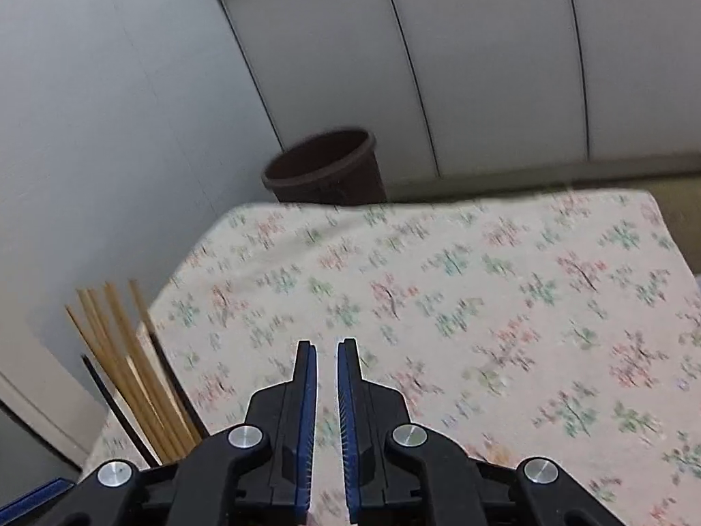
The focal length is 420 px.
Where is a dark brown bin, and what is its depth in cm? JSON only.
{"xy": [298, 181], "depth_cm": 79.7}
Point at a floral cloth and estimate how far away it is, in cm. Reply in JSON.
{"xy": [552, 325], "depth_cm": 33.3}
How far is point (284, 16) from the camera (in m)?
0.876
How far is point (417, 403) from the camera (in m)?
0.327
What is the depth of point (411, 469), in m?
0.073
